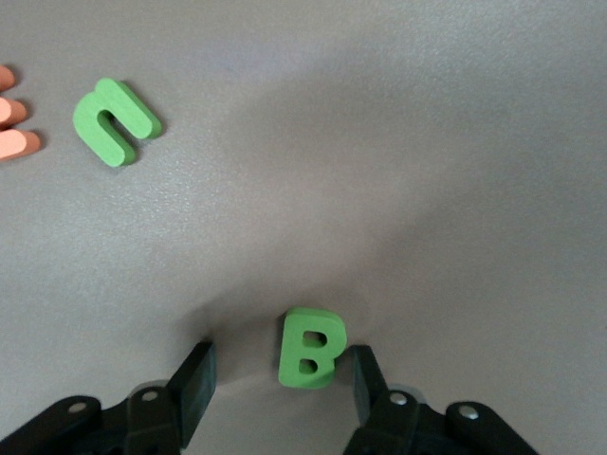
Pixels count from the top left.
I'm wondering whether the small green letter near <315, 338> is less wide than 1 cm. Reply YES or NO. NO.
